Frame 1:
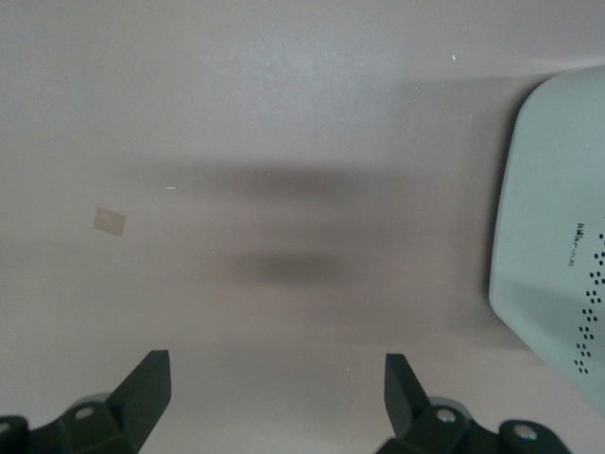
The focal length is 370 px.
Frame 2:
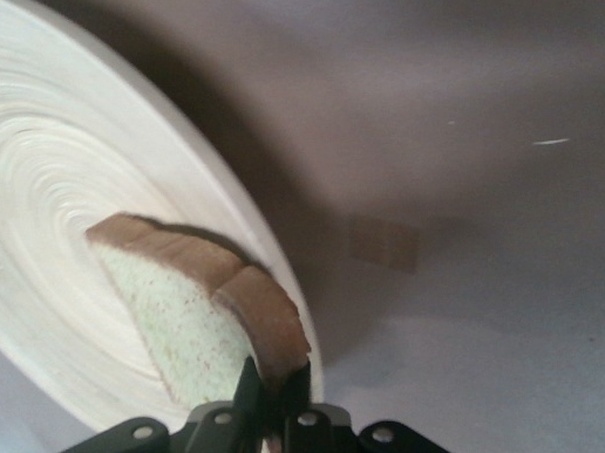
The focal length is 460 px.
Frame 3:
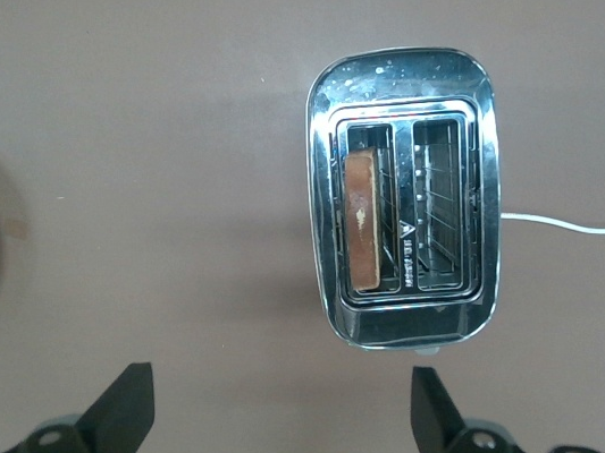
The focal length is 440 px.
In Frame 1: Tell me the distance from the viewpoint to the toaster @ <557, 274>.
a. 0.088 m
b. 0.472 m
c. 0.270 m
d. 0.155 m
c
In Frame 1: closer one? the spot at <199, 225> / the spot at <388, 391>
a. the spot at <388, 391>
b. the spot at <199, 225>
a
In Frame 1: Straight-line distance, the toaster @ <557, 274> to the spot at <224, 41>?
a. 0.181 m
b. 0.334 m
b
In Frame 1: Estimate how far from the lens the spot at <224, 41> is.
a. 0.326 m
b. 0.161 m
a
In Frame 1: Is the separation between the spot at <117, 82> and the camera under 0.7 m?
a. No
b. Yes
b
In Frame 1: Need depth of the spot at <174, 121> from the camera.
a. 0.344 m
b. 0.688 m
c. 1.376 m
a
